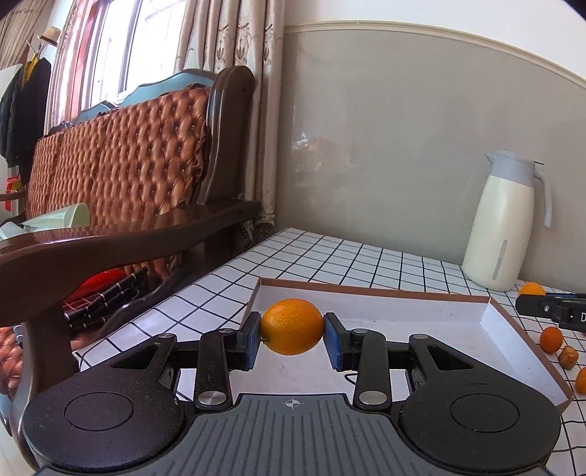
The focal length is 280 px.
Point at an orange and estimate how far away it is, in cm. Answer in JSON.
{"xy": [292, 324], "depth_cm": 13.5}
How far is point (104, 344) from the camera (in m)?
0.238
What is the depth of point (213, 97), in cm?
51.7
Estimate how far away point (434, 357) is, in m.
0.083
